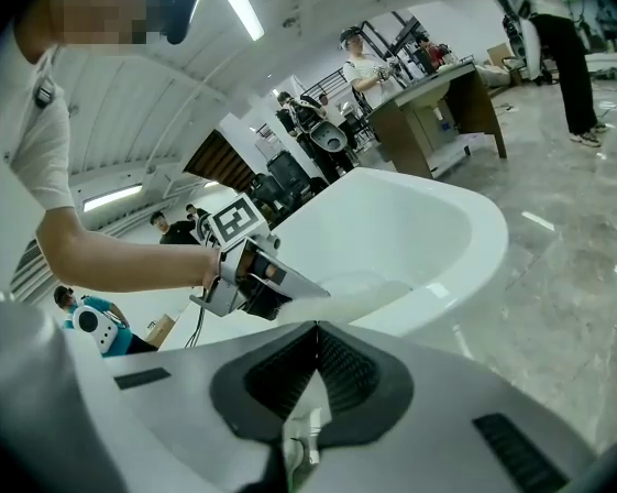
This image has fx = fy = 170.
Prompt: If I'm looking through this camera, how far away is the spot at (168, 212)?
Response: Maybe 373 cm.

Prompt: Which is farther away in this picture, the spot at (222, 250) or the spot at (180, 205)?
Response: The spot at (180, 205) is deeper.

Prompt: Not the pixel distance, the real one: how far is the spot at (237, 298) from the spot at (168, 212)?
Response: Roughly 515 cm.

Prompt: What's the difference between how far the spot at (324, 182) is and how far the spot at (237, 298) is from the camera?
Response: It's 268 cm farther away.

